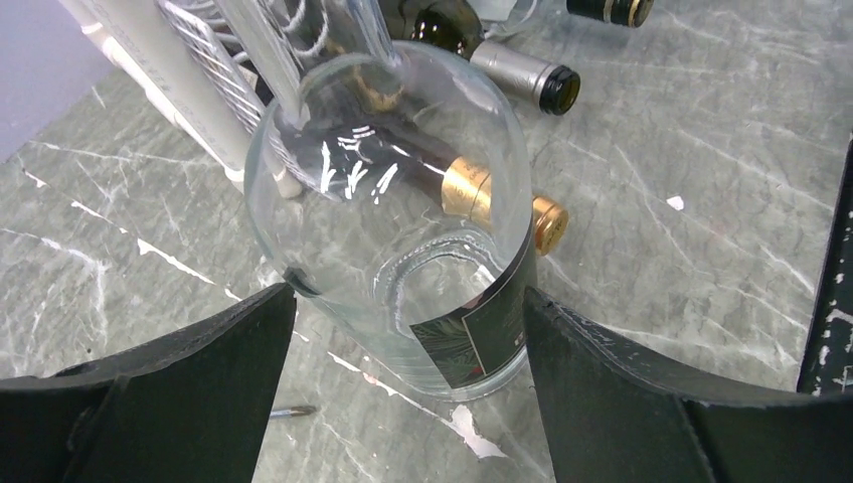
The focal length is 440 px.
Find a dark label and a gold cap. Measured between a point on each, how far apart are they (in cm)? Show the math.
Dark label: pixel (472, 339), depth ~ 14.7 cm
Gold cap: pixel (549, 211), depth ~ 21.9 cm
Offset in the image plane ~ 6.8 cm
Depth offset = 21.9 - 14.7 = 7.2 cm
Straight-line distance = sqrt(offset in the image plane**2 + depth offset**2) = sqrt(6.8**2 + 7.2**2) = 9.9 cm
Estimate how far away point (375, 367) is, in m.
0.247
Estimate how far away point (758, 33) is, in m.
0.307
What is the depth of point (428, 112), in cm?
12.2
